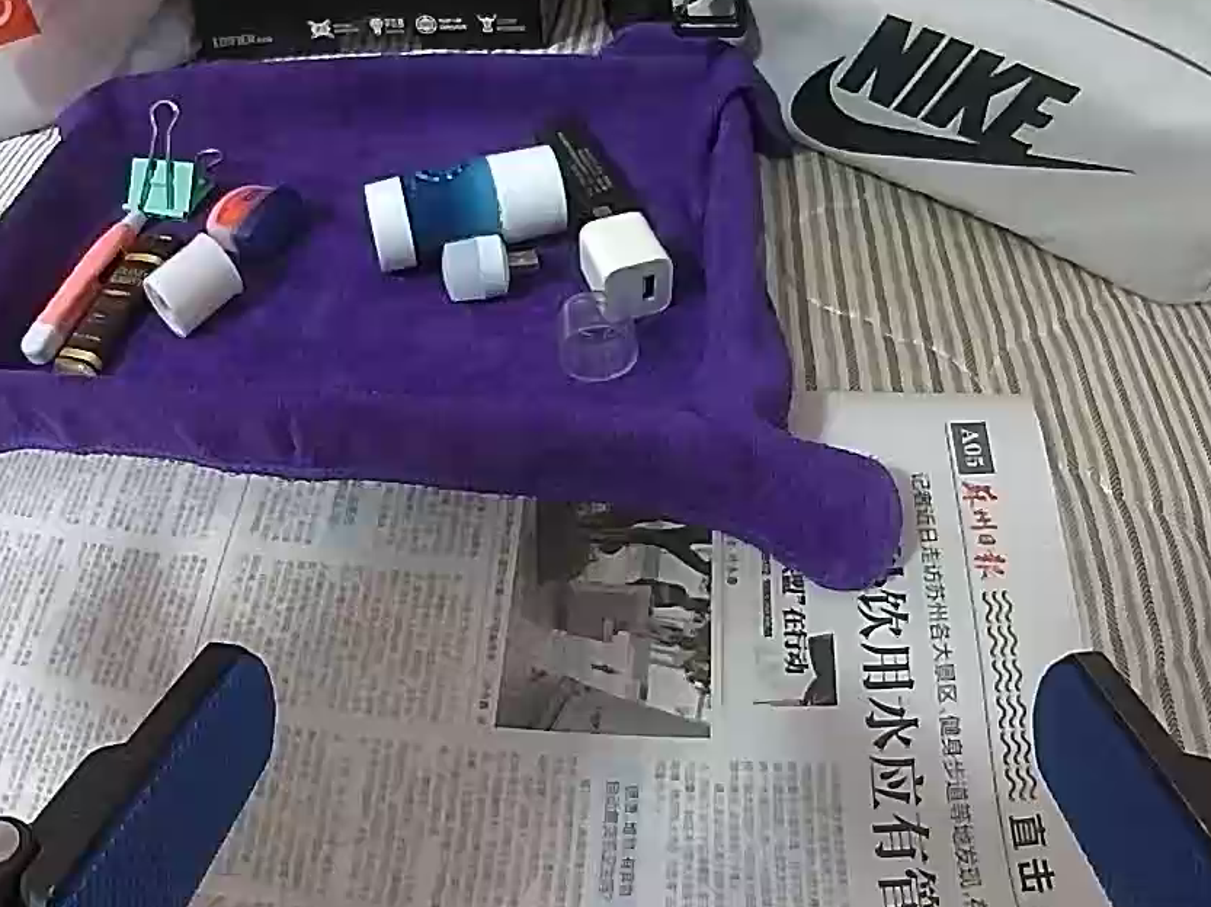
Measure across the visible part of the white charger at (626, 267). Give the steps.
Real size ~ 3.9 cm
Endpoints: (603, 218), (649, 315)
Size in pixels = sqrt((649 - 603)**2 + (315 - 218)**2) = 107 px
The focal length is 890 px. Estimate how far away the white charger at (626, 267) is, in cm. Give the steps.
Depth = focal length * real size / size in pixels = 890 * 3.9 / 107 = 32.4 cm
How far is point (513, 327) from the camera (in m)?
0.324
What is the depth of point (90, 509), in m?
0.274
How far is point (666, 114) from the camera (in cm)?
38.5
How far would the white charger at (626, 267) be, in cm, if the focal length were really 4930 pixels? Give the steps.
Depth = focal length * real size / size in pixels = 4930 * 3.9 / 107 = 179.7 cm
